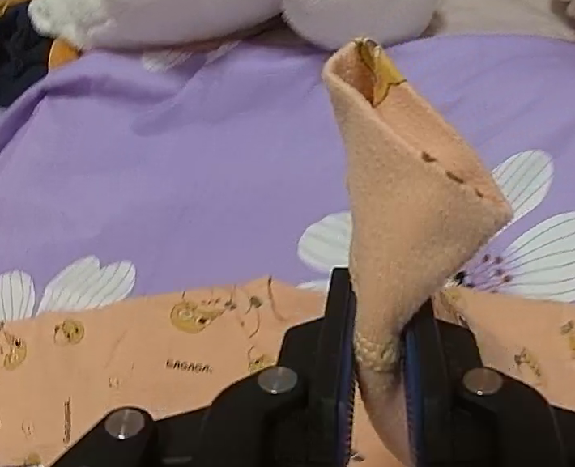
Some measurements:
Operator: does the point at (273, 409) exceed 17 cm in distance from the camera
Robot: No
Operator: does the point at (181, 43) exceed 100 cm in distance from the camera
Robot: No
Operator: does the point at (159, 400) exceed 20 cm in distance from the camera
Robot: Yes
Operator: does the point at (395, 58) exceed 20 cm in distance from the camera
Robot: Yes
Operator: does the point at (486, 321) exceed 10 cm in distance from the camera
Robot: Yes
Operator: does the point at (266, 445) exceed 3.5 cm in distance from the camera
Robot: Yes
